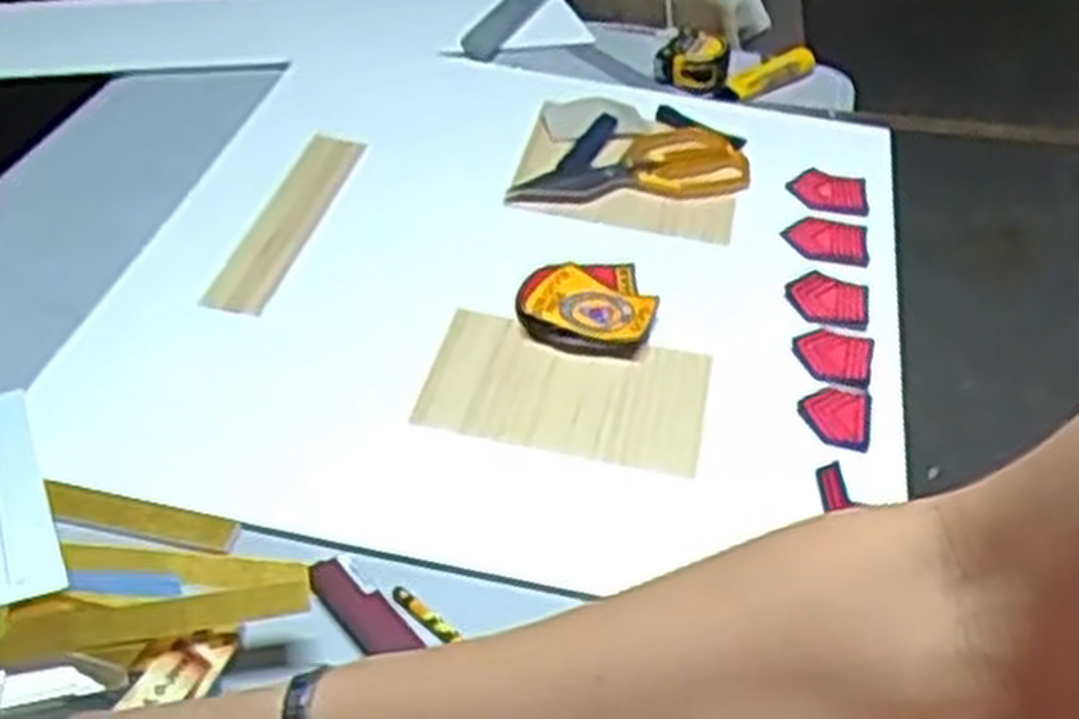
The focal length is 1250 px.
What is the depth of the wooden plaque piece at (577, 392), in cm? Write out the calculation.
Opposite edges: (427, 372), (704, 424)
Physical span: about 20.2 cm
Apparent span = sqrt((704 - 427)^2 + (424 - 372)^2) = 282 px
Depth = focal length * physical span / apparent span = 1250 * 20.2 / 282 = 89.5 cm
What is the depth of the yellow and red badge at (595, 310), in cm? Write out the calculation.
Opposite edges: (514, 305), (658, 310)
Physical span: about 11.1 cm
Apparent span = sqrt((658 - 514)^2 + (310 - 305)^2) = 144 px
Depth = focal length * physical span / apparent span = 1250 * 11.1 / 144 = 96.4 cm
